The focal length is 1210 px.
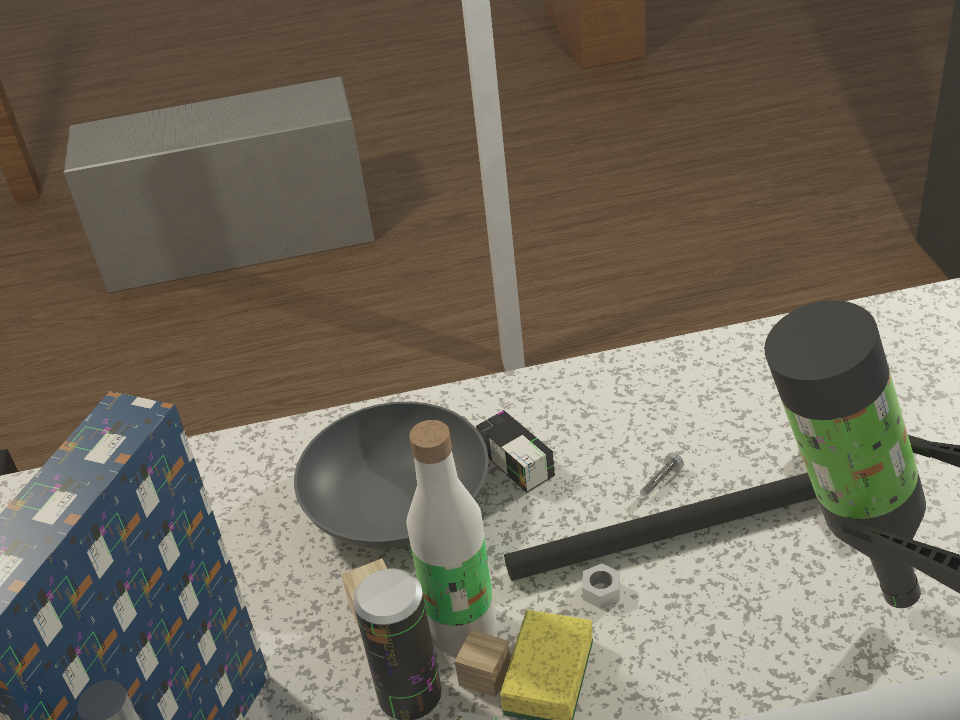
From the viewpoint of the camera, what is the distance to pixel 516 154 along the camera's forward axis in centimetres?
343.7

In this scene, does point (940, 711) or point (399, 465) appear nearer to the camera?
point (940, 711)

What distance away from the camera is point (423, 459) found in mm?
898

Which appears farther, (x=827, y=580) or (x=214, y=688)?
(x=827, y=580)

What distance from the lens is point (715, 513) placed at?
3.578 feet

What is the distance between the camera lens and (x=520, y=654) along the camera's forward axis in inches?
38.74

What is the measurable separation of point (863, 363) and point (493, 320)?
2081 mm

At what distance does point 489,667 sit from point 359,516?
9.46 inches

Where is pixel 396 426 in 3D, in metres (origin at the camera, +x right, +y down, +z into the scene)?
(-0.084, 0.067, 1.215)

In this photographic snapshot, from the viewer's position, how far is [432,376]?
2724 mm

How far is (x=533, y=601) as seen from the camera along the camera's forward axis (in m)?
1.061

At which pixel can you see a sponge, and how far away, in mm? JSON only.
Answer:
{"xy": [547, 667], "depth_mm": 972}

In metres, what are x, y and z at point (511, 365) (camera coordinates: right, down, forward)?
(0.070, 0.012, 2.693)

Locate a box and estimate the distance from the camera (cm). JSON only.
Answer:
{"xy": [517, 451], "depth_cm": 115.7}

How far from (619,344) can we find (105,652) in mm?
2039

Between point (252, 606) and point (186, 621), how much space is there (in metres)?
0.201

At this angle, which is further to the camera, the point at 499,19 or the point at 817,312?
the point at 499,19

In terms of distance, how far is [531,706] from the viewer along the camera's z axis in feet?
3.133

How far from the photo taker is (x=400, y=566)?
110.7cm
